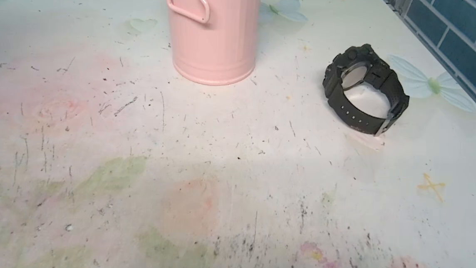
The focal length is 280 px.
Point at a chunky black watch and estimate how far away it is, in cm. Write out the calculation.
Pixel: (359, 58)
Edges: (334, 58), (393, 123)
Size in pixels = √((393 − 334)² + (123 − 58)²) = 88 px
Real size ≈ 8.0 cm
Depth = focal length × real size / size in pixels = 280 × 8.0 / 88 = 25.5 cm
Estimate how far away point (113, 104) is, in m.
0.262
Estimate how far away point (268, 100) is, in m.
0.293
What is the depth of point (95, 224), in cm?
18.7
